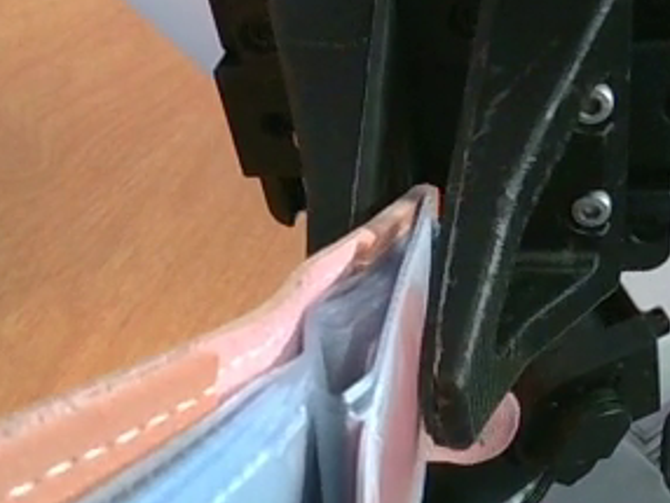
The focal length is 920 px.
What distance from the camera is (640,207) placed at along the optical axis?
7.13 inches

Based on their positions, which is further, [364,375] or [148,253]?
[148,253]

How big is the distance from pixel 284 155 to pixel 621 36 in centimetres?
7.5

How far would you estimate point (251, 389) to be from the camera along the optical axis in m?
0.09

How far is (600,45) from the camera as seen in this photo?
0.15 metres

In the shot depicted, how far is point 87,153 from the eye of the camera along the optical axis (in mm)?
492

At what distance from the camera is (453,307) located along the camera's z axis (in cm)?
12.3

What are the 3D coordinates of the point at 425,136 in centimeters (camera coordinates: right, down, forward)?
(1.6, -2.0, 16.7)

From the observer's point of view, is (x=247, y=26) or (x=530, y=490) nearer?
(x=247, y=26)

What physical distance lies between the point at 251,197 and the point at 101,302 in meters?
0.19

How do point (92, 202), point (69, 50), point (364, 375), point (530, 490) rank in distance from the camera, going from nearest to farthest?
point (364, 375) → point (530, 490) → point (92, 202) → point (69, 50)

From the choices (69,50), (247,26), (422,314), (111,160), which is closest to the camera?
(422,314)

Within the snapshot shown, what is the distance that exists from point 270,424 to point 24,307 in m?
0.32

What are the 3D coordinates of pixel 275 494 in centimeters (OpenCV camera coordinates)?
(-0.6, 2.3, 8.5)

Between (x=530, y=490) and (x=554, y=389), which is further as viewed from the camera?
(x=530, y=490)

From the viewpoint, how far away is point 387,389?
10.1cm

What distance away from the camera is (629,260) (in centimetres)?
18.6

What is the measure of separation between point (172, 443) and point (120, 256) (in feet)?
1.24

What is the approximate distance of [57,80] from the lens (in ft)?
1.72

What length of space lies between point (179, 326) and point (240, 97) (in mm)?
264

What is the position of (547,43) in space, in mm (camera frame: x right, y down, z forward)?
(32, -31, 142)

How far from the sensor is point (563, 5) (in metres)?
0.14

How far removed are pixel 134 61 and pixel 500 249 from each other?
0.52 m
